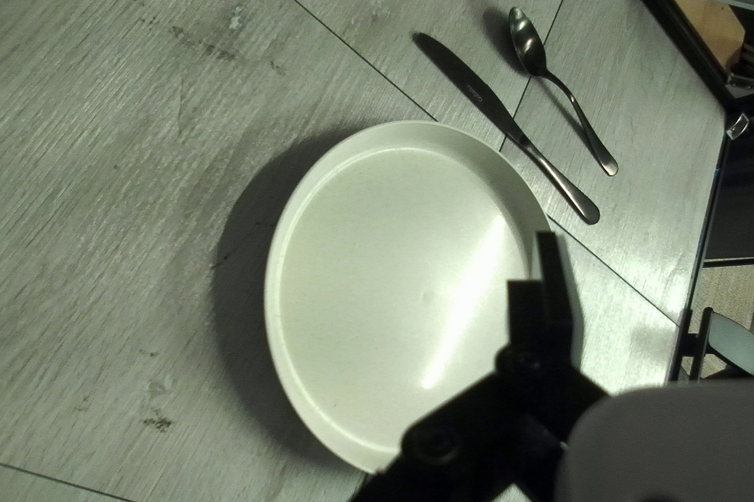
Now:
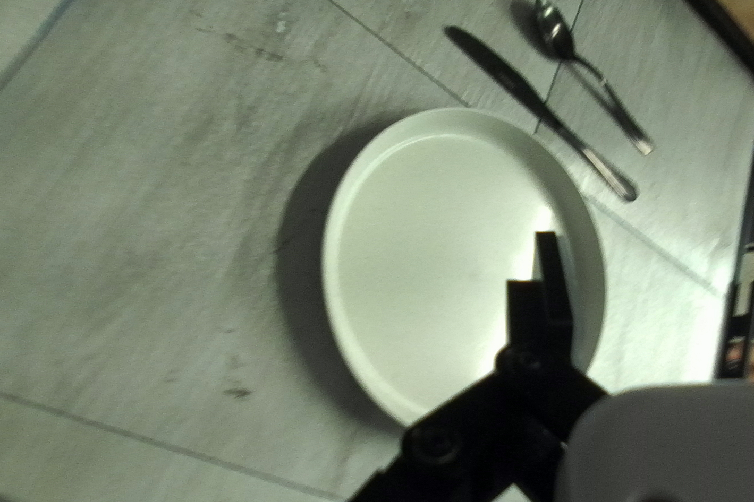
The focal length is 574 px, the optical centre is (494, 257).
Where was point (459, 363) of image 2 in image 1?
[406, 390]
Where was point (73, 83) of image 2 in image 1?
out of view
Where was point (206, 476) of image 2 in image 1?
out of view
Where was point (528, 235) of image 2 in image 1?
[487, 256]
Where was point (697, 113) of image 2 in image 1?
[663, 137]
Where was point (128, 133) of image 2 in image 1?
[49, 130]
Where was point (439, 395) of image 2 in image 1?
[383, 423]
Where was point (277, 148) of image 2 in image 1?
[221, 154]
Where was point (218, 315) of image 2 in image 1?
[143, 336]
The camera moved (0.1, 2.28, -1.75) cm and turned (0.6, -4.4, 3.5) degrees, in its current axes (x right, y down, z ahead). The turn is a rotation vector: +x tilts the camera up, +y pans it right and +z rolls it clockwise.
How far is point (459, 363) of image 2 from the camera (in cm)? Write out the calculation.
Match in image 1: (406, 390)
Lens distortion: small
Without the rotation = (406, 390) rotated by (-0.6, 4.4, -3.5) degrees = (459, 399)
Shift in y = 399 - 363 = 36 px
Pixels from centre = 399 - 257 = 142 px
Depth = (focal length * move down - pixels from centre * move ahead) / shift = (574 * 2.28 - 142 * (-1.75)) / 36 = (1308.72 - (-248.5)) / 36 = 1557.22 / 36 = 43.3 cm
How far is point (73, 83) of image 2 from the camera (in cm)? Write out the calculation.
Match in image 1: out of view, so can't triangulate
Depth by eye ~ 31.1 cm
